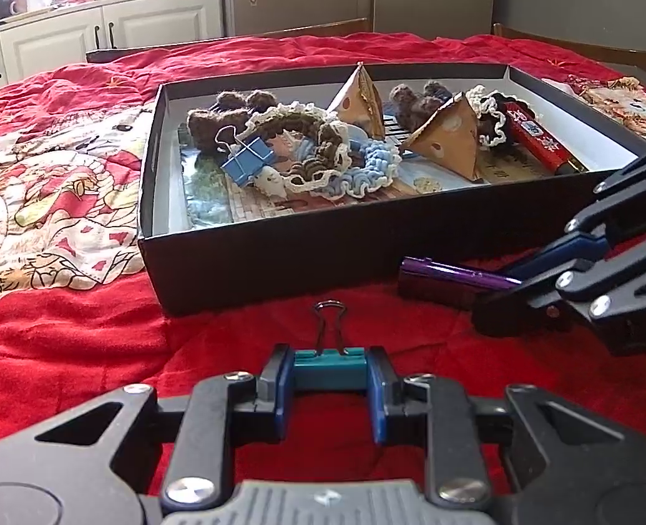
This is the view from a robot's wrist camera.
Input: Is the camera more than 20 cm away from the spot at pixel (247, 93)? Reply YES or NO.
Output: YES
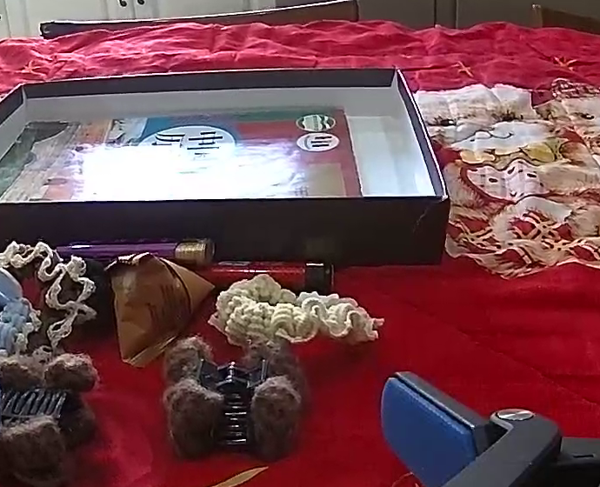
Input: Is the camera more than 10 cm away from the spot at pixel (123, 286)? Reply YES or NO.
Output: YES
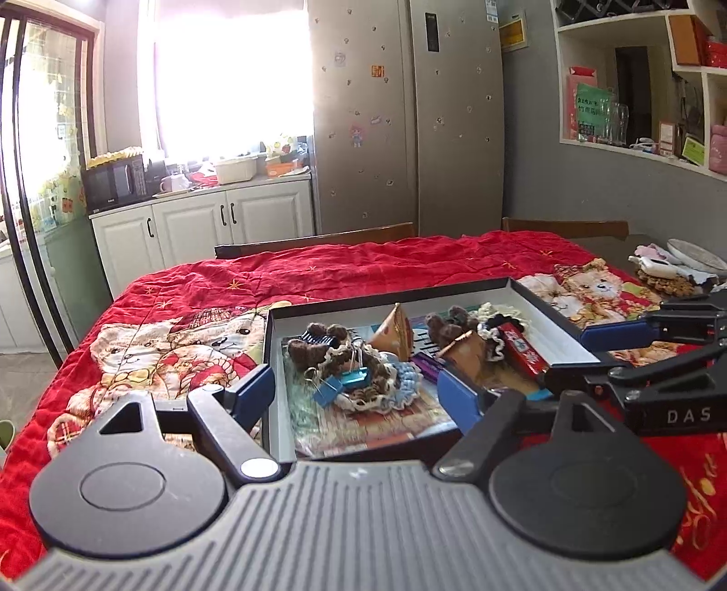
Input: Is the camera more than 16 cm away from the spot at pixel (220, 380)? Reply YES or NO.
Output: YES
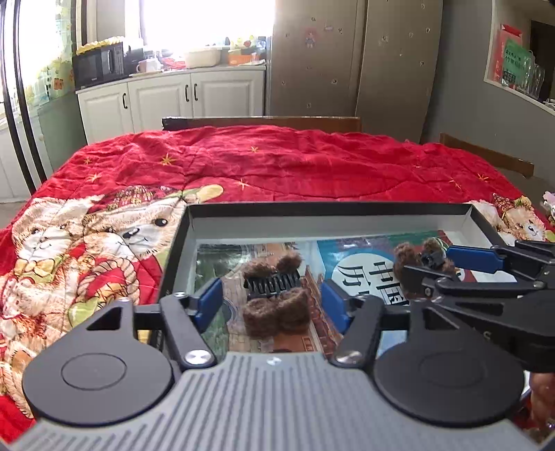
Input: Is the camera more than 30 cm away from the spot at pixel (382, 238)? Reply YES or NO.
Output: NO
